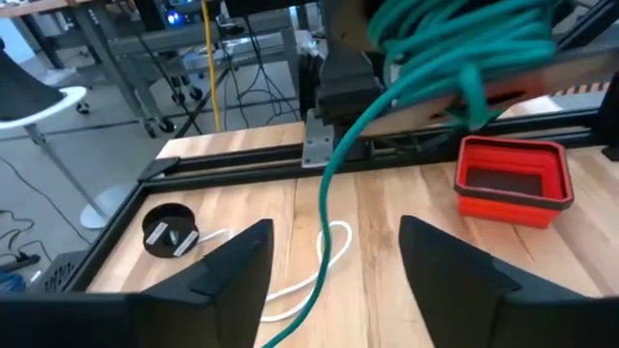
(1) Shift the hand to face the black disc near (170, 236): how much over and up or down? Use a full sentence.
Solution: Aiming the tool tip at the black disc near (170, 236) without moving forward requires 192mm left and 152mm down.
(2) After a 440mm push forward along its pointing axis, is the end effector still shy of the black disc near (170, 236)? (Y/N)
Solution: N
